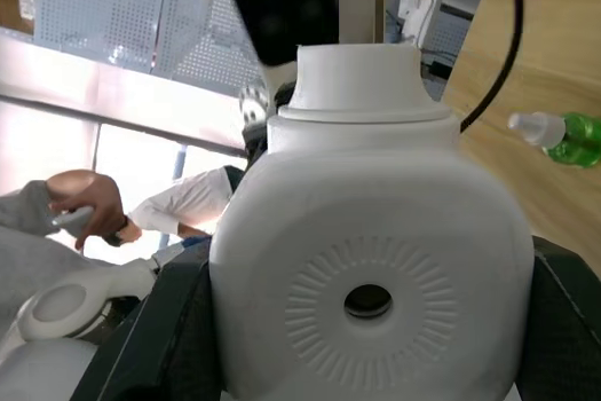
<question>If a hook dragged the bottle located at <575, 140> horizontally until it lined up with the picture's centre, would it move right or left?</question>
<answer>left</answer>
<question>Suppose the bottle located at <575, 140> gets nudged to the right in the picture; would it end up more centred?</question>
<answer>no</answer>
